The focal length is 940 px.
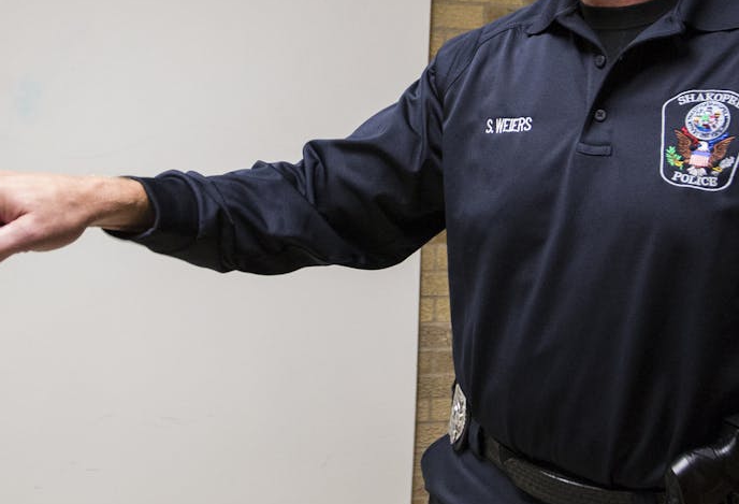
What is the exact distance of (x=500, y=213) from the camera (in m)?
1.30

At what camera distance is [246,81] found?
247 centimetres

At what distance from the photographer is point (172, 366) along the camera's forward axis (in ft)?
8.25

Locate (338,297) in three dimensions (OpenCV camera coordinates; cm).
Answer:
(-9, 12, 264)

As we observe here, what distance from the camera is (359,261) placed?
1.55m

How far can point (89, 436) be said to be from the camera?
2465mm

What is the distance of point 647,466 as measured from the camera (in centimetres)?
122

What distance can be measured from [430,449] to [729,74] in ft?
2.30

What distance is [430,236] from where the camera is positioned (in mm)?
1603

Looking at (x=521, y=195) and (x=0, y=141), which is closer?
(x=521, y=195)

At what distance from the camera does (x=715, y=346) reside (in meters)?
1.19

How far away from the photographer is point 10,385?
238cm

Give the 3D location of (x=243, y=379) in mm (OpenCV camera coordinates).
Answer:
(-350, 349, 2587)

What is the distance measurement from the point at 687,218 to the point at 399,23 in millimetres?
1538

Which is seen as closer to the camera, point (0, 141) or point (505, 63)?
point (505, 63)

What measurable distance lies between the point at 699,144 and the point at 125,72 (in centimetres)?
159

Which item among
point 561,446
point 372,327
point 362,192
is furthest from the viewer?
point 372,327

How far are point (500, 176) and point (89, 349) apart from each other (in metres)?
1.48

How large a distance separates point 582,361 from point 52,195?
74cm

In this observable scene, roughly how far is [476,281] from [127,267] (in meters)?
1.35

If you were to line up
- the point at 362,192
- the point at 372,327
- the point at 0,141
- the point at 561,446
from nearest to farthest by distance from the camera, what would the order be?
the point at 561,446
the point at 362,192
the point at 0,141
the point at 372,327

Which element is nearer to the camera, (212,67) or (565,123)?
(565,123)

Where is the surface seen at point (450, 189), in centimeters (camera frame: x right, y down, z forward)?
(12, -9, 141)
